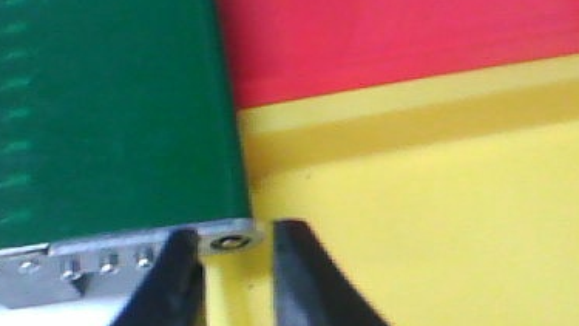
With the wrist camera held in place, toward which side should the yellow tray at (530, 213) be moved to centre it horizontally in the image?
Left
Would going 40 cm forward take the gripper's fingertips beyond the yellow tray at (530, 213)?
Yes
